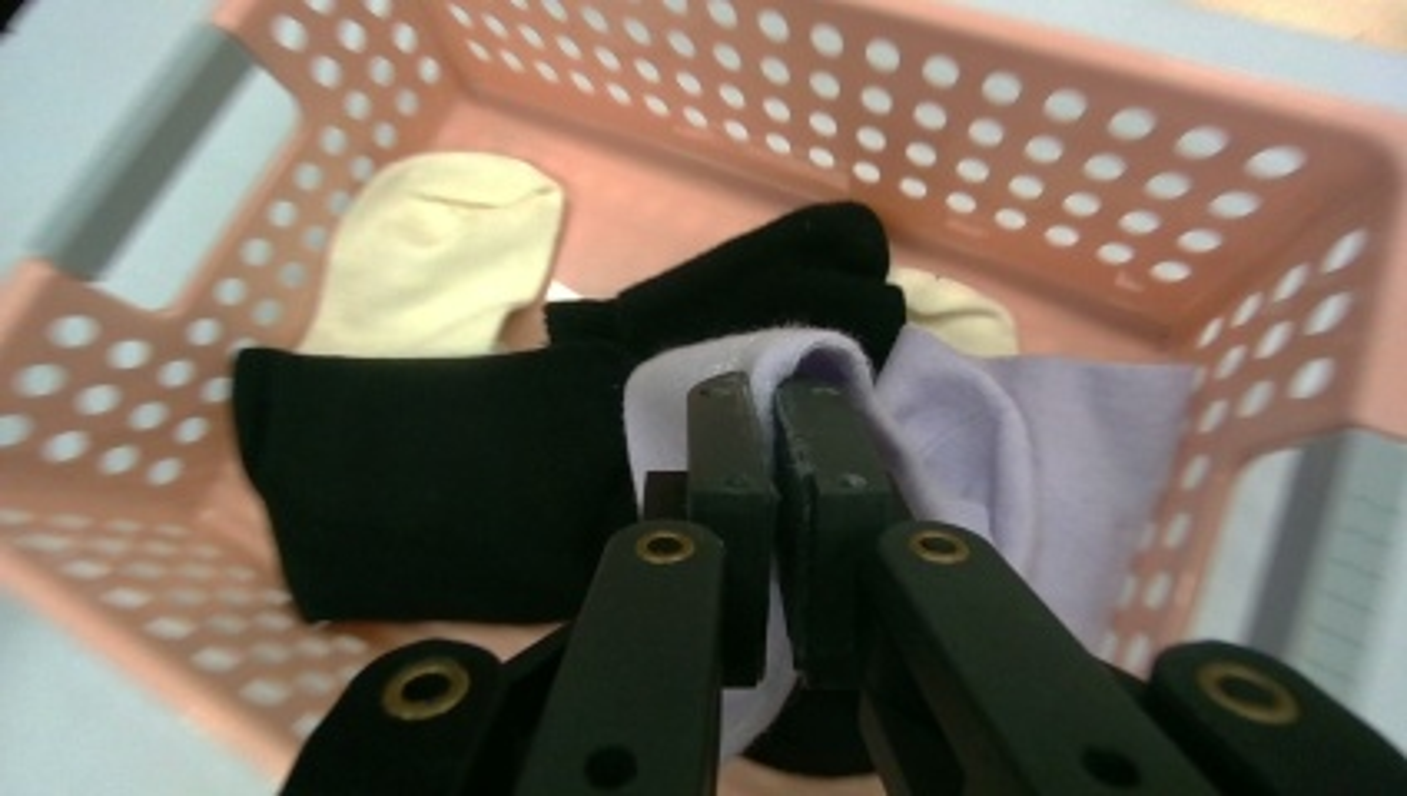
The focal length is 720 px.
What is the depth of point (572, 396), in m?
0.204
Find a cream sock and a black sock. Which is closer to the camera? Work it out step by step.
Cream sock: at (433, 250), depth ≈ 24.8 cm
Black sock: at (433, 475), depth ≈ 21.1 cm
Depths: 21.1 < 24.8
Closer to the camera: black sock
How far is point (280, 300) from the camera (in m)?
0.242
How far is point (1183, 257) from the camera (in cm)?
19.1
